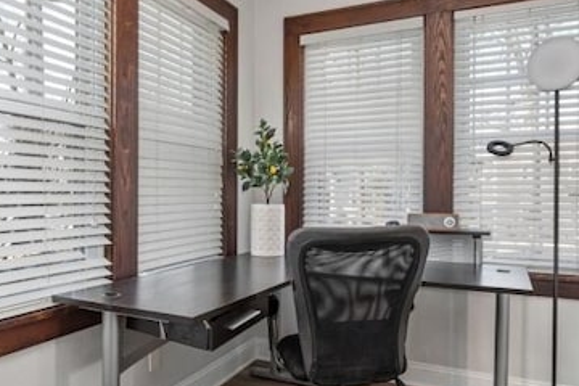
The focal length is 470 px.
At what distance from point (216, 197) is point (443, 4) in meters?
1.79

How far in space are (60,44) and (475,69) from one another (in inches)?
87.4

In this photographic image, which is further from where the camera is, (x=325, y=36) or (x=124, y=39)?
(x=325, y=36)

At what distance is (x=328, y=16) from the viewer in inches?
124

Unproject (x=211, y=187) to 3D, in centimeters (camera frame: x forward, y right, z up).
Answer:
(289, -49, 3)

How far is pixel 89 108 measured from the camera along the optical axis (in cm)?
200

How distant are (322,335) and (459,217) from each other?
4.23 ft

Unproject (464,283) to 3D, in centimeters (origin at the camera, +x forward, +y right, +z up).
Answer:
(212, 77, -41)

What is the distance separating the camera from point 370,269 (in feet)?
6.03

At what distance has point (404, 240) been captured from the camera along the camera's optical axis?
183 cm

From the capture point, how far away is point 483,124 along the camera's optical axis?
9.13 ft

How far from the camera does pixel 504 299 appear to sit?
223 centimetres

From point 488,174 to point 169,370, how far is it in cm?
208

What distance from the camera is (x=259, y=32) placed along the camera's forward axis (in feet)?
11.0

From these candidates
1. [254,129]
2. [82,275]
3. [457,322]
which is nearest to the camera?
[82,275]

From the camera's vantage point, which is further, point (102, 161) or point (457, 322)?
point (457, 322)

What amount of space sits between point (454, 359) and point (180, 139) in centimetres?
206

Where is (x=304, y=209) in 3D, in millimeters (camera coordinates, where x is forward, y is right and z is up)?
(3224, 98, -117)

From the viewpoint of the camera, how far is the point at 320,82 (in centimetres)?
321

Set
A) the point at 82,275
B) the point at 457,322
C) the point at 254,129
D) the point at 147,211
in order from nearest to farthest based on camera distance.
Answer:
the point at 82,275
the point at 147,211
the point at 457,322
the point at 254,129

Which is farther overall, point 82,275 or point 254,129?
point 254,129

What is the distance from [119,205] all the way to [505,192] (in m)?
2.10

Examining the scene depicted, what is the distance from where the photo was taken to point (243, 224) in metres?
3.23
